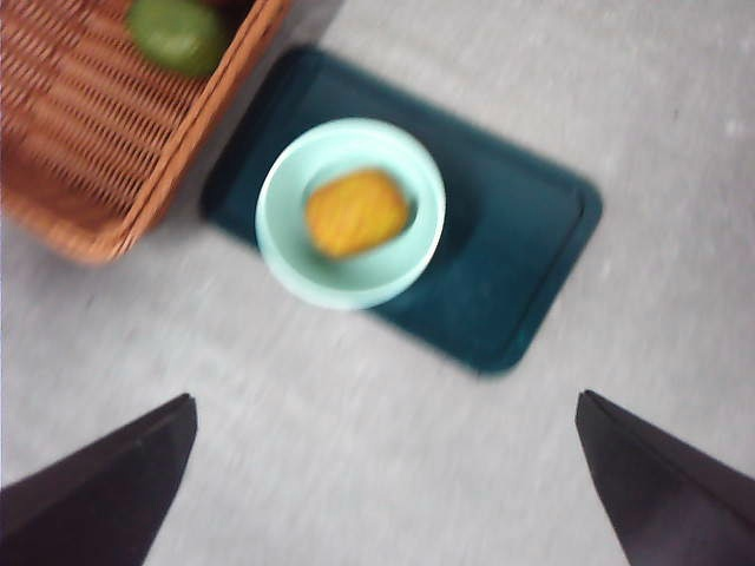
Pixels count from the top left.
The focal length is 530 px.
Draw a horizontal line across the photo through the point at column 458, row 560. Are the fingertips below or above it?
Above
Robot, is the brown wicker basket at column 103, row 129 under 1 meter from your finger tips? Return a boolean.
True
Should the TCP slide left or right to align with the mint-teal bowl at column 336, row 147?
Left
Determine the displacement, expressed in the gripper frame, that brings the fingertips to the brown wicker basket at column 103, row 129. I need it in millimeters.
Left: 220 millimeters; up: 32 millimeters; forward: 325 millimeters
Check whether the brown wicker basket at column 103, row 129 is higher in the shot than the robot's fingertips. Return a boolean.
True
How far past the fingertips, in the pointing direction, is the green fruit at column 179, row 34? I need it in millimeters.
296 millimeters
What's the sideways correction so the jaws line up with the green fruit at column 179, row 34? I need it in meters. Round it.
Left: 0.14 meters
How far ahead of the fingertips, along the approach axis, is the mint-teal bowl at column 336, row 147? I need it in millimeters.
262 millimeters
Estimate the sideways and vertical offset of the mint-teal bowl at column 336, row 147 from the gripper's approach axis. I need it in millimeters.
Left: 34 millimeters; up: 26 millimeters
